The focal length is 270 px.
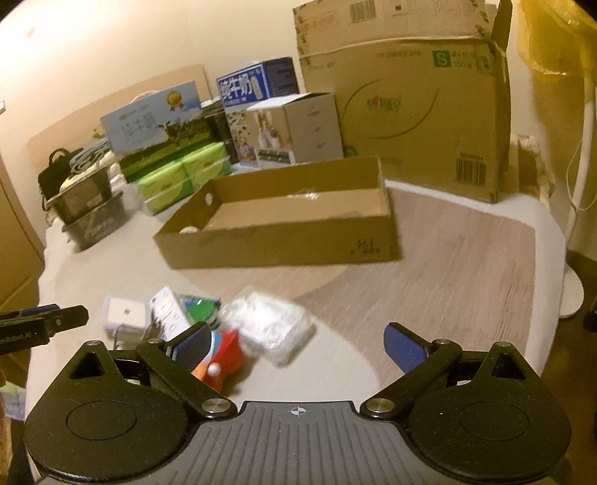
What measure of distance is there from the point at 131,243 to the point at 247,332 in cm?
44.2

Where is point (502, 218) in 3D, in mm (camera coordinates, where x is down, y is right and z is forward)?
(-64, 323, 352)

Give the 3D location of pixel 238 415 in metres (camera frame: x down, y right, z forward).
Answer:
(0.036, -0.013, 0.055)

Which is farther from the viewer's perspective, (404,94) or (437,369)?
(404,94)

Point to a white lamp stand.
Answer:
[578,187]

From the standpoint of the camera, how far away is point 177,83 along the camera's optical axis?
60.29 inches

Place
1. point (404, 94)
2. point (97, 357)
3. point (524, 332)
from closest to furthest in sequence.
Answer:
point (97, 357)
point (524, 332)
point (404, 94)

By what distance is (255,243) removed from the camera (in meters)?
0.351

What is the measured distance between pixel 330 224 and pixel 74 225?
663 mm

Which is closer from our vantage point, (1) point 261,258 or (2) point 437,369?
(2) point 437,369

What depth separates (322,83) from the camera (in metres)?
0.495

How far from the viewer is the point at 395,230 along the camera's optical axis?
388mm

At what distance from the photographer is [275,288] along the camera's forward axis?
341mm

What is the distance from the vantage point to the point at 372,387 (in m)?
0.215

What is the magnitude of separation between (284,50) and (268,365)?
145.3 cm

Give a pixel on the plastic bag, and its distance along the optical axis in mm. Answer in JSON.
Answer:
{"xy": [269, 325], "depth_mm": 262}

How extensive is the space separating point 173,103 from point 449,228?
0.710m

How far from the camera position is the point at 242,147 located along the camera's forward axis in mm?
744

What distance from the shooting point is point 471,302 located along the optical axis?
0.836 feet
